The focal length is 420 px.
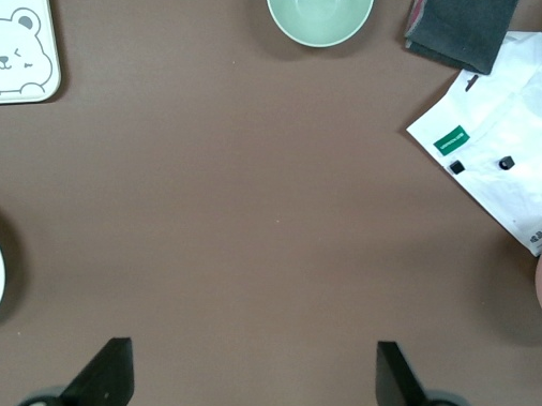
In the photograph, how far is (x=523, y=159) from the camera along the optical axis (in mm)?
538

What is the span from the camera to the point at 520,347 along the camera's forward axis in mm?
607

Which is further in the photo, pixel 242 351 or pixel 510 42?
pixel 242 351

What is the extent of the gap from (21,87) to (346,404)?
2.088ft

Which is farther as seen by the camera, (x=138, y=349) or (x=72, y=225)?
(x=138, y=349)

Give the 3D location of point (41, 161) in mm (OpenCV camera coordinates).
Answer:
(-304, -56, 556)

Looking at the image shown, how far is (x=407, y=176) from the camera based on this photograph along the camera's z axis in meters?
0.552

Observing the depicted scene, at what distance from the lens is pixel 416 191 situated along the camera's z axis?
556mm

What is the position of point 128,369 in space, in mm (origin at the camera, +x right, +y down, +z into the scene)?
(-51, 59, 149)

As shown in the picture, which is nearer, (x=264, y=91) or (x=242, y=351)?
(x=264, y=91)

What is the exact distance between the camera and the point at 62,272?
592 mm

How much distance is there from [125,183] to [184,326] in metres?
0.221

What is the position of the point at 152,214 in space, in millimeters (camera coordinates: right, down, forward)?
(-161, 16, 570)

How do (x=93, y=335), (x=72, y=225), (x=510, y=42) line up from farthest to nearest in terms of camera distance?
(x=93, y=335) > (x=72, y=225) > (x=510, y=42)

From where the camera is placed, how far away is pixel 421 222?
0.566 m

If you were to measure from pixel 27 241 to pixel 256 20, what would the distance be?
43.0cm

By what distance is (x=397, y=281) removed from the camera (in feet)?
1.924

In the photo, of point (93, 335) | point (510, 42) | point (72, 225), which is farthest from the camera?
point (93, 335)

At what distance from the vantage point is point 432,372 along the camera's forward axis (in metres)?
0.619

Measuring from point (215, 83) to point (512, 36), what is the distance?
1.246 feet

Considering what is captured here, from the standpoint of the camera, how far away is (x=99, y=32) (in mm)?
519

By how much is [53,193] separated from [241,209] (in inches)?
10.03

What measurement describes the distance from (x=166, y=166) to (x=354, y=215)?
0.261 m
